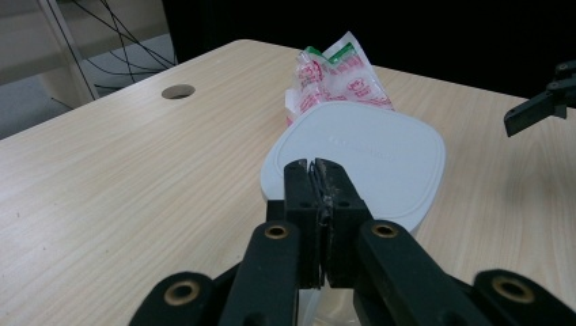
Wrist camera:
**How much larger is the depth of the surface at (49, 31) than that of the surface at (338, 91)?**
That's about 92.7 cm.

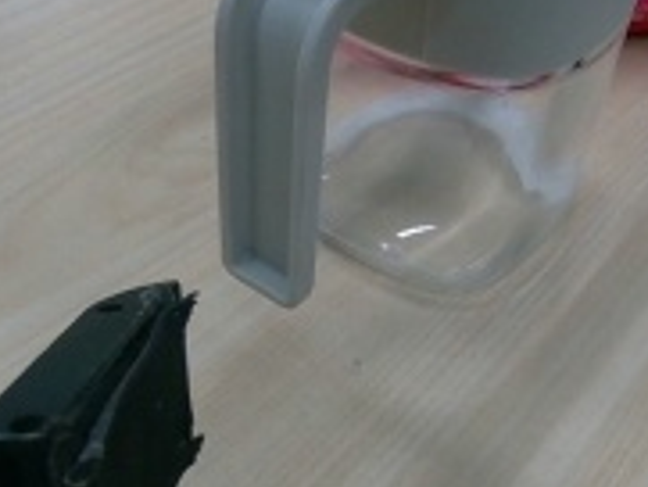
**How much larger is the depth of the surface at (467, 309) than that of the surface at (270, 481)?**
That's about 3.4 cm.

